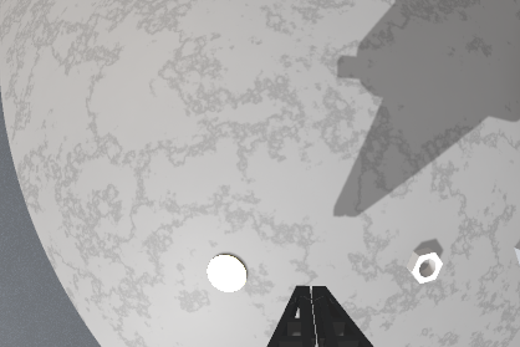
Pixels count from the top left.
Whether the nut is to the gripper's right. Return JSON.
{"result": true}
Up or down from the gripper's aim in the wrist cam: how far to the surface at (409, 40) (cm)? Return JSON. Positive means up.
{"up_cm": 13.6}
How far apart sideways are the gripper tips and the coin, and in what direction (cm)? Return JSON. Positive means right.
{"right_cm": -4.9}
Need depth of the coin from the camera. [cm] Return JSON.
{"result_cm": 16.3}
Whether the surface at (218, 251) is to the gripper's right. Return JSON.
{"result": false}
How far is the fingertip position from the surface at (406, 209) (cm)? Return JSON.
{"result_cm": 8.2}
